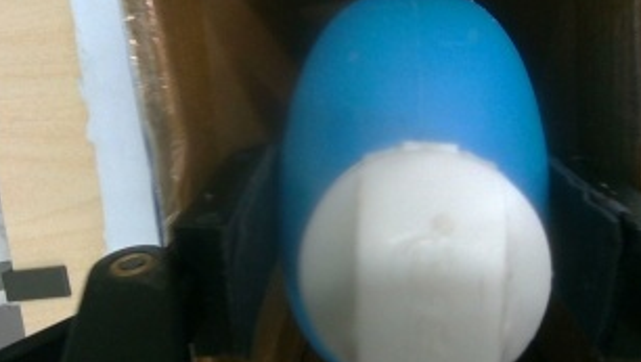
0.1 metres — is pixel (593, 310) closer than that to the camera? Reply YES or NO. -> YES
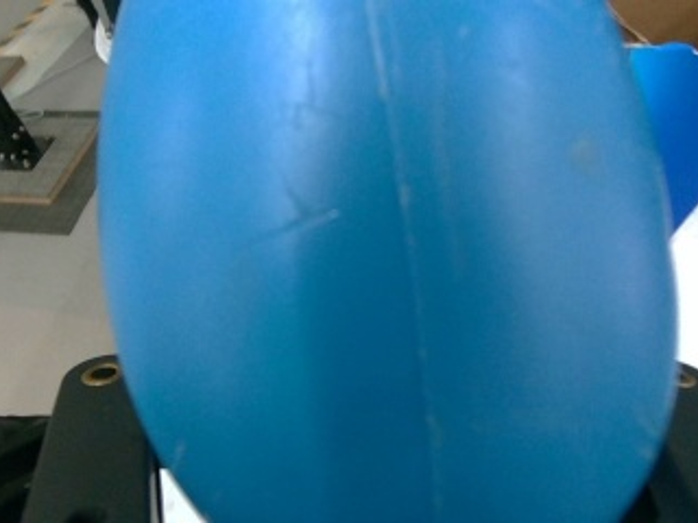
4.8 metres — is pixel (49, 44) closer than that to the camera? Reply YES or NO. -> YES
